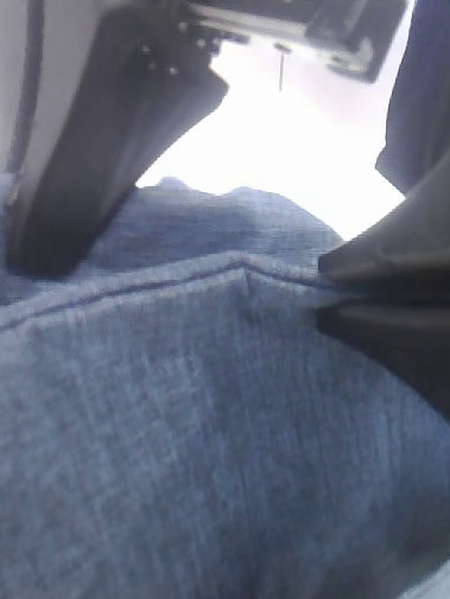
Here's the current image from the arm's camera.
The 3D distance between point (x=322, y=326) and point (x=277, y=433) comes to 2.5 centimetres.
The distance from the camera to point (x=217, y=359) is 11.5 centimetres.
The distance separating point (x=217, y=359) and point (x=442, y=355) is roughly 4.9 centimetres.
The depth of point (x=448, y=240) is 7.4 centimetres.
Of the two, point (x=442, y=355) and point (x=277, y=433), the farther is point (x=277, y=433).
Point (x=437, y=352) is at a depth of 7.7 centimetres.
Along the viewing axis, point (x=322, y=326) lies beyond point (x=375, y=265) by 2.0 centimetres.
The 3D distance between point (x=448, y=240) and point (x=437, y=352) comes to 1.5 centimetres.
